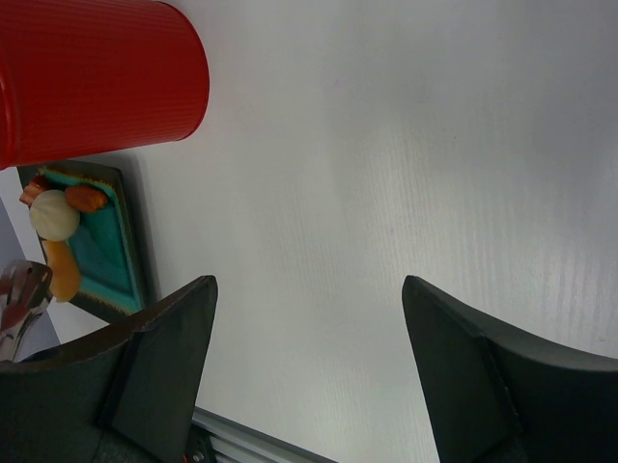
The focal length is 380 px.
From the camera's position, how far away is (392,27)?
0.673ft

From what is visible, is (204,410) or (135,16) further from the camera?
(204,410)

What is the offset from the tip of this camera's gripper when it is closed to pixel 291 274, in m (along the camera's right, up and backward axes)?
(-0.016, -0.012, -0.156)

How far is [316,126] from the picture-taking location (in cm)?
25.0

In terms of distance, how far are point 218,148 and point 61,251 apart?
11.10 inches

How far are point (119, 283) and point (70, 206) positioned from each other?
0.332ft

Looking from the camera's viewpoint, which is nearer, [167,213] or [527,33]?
[527,33]

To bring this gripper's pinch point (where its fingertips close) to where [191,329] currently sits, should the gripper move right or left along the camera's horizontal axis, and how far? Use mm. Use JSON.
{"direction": "left", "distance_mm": 36}

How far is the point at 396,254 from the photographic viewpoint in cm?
24.9

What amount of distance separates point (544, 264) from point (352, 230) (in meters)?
0.115

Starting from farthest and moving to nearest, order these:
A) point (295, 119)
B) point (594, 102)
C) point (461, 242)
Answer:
point (295, 119) → point (461, 242) → point (594, 102)

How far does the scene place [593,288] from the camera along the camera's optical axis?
0.639ft

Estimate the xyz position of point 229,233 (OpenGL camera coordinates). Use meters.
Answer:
(-0.072, 0.002, -0.328)

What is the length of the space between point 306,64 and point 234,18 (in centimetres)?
6.6

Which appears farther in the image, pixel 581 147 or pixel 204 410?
pixel 204 410

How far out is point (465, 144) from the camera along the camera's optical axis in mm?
205

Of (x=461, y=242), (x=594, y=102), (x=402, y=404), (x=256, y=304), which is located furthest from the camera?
(x=256, y=304)

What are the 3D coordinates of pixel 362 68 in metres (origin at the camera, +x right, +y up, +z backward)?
(0.029, 0.099, -0.221)

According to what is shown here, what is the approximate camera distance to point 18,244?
62.6 cm

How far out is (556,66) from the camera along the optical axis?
173 millimetres

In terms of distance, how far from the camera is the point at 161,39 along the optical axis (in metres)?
0.250

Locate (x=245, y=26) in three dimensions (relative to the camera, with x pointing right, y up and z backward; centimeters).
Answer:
(-4.5, 14.1, -25.3)

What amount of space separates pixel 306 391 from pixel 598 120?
293mm

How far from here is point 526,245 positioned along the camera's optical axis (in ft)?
0.673

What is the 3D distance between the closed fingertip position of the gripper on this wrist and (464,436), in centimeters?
7.6

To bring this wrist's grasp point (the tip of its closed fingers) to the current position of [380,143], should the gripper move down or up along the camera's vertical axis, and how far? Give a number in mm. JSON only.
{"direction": "up", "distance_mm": 76}

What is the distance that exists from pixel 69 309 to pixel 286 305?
17.28 inches
